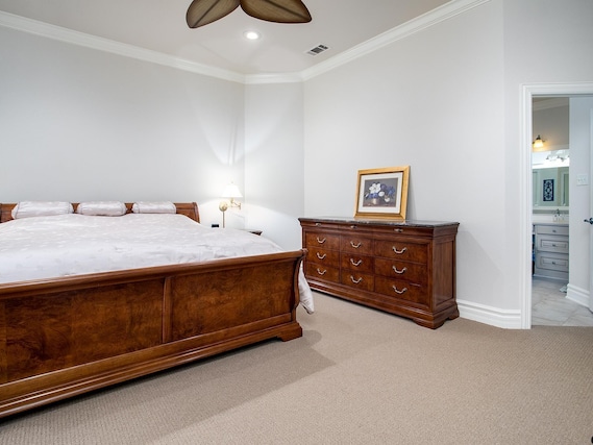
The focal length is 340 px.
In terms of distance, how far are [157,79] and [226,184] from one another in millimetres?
1568

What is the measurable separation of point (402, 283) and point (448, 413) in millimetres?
1496

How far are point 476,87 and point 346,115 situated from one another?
1.62 meters

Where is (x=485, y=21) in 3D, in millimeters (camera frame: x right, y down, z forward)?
(1664, -1772, 2969)

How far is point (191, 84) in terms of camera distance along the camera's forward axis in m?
4.64

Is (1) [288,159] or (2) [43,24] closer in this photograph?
(2) [43,24]

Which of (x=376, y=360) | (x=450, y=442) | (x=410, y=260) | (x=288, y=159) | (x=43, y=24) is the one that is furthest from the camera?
(x=288, y=159)

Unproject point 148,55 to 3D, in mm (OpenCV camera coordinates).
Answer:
(-1806, -2042, 4289)

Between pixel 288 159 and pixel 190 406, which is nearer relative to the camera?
pixel 190 406

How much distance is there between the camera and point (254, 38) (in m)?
3.88

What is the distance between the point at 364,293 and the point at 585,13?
3042mm

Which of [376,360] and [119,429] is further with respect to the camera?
[376,360]

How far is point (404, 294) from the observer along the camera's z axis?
3.13 m

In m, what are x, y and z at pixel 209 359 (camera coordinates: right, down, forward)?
(-0.60, 0.95, 2.41)

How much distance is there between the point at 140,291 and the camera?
2.07 m

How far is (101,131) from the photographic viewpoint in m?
4.04

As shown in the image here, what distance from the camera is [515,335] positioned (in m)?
2.74

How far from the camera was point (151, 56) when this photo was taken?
170 inches

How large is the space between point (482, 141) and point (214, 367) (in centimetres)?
287

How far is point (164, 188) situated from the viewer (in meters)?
4.46

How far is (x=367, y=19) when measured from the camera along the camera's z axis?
11.3 feet

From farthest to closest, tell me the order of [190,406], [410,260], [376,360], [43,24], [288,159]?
[288,159] > [43,24] > [410,260] > [376,360] > [190,406]

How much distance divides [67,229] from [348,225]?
254 cm
